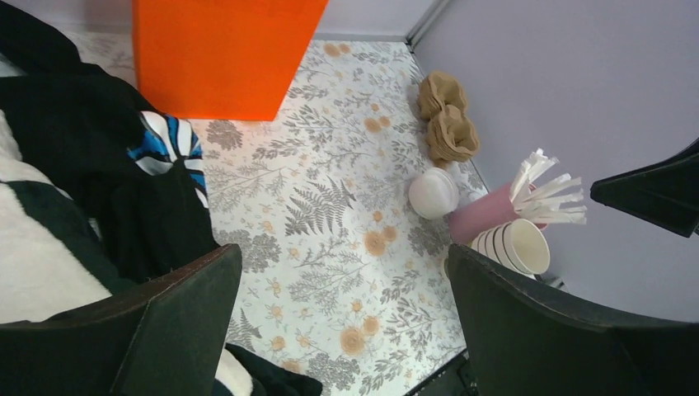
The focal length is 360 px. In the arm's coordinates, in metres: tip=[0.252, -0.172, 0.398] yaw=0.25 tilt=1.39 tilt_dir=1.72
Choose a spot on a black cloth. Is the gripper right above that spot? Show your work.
Black cloth: pixel (275, 381)
Where the gripper would land: (208, 341)
Error right in the picture ≈ 0.086 m
Error up in the picture ≈ -0.045 m
Picture right, in the arm's axes = (cos(yaw), sin(yaw)) = (cos(0.25), sin(0.25)) = (0.969, 0.247)
Picture up, in the arm's axes = (-sin(yaw), cos(yaw)) = (-0.247, 0.969)
Move = error right × picture right + error up × picture up = 0.086 × (0.969, 0.247) + (-0.045) × (-0.247, 0.969) = (0.094, -0.022) m
New position = tip + move = (0.252, -0.172) + (0.094, -0.022) = (0.346, -0.194) m
Length of the move = √(0.094² + (-0.022)²) = 0.097 m
Lined up (within 0.02 m)? 0.097 ≥ 0.02, so no
